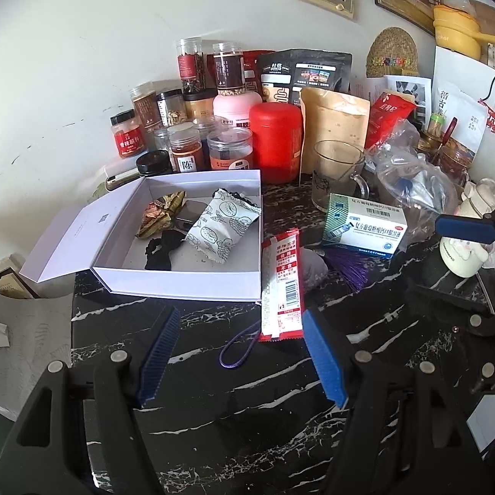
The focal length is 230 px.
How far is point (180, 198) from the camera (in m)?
0.371
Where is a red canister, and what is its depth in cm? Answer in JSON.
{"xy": [276, 143], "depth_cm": 40.0}
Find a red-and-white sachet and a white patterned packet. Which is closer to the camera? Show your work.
Red-and-white sachet: pixel (280, 284), depth ≈ 27.1 cm
White patterned packet: pixel (221, 229), depth ≈ 31.6 cm
Depths: 27.1 < 31.6
Closer: red-and-white sachet
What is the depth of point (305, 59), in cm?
35.0
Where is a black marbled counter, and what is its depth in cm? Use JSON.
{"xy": [245, 400], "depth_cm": 20.9}
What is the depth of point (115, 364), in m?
0.066
